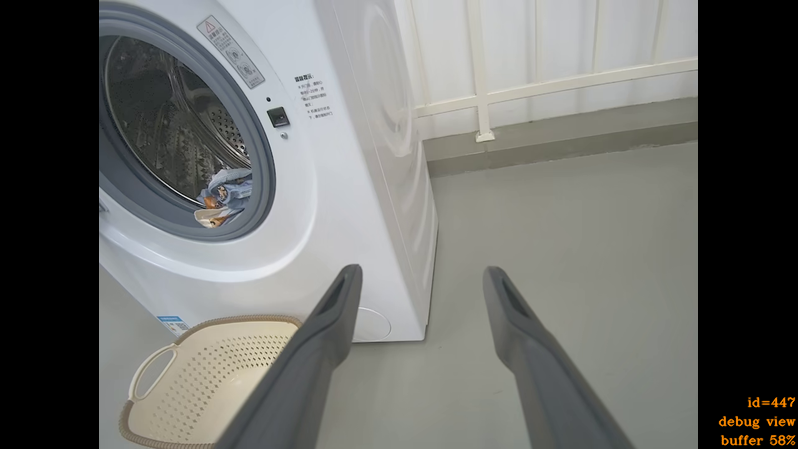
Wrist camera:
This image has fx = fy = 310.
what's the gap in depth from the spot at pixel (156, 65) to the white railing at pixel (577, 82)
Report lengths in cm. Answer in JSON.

{"estimate_cm": 39.8}

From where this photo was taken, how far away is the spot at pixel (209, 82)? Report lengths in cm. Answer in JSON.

{"estimate_cm": 34.1}

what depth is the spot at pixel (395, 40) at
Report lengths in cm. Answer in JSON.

{"estimate_cm": 53.0}

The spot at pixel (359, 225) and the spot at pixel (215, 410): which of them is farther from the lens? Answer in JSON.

{"estimate": "spot at pixel (215, 410)"}

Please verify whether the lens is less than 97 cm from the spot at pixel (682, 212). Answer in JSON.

{"estimate": true}

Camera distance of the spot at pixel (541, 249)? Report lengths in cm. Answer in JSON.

{"estimate_cm": 66.0}

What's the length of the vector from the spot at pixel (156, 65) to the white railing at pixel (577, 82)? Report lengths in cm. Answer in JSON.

{"estimate_cm": 107.0}

